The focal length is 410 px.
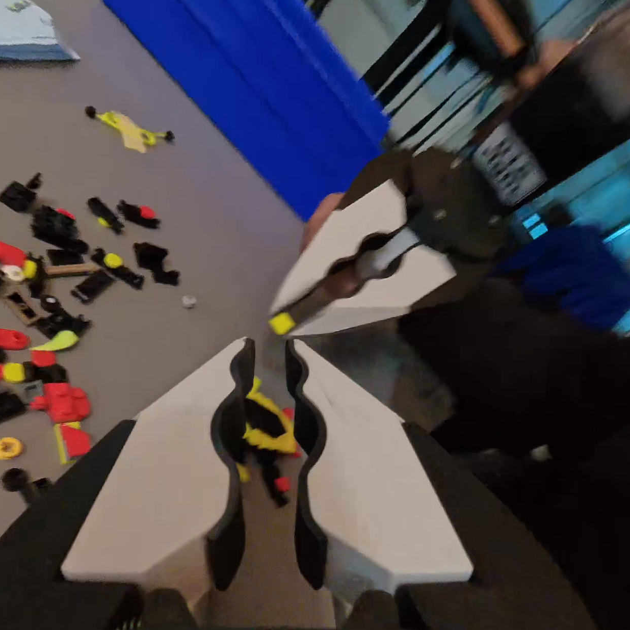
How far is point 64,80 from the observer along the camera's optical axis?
0.950 ft

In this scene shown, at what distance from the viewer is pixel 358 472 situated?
7.9 centimetres

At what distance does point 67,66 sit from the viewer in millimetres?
301

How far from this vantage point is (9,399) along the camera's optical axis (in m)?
0.139

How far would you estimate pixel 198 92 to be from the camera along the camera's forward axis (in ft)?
1.373

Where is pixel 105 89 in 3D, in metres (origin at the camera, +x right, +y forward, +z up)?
(-0.156, 0.320, 0.159)

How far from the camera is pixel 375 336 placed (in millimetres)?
435

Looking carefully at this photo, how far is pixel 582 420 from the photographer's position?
0.349 m

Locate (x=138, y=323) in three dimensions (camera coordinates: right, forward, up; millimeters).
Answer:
(-94, 211, -7)

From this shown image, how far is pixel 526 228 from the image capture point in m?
4.901

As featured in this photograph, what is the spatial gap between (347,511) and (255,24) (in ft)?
1.359

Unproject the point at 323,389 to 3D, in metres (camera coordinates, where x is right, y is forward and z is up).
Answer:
(0.002, 0.106, -0.021)

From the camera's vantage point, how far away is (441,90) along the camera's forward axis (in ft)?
15.828
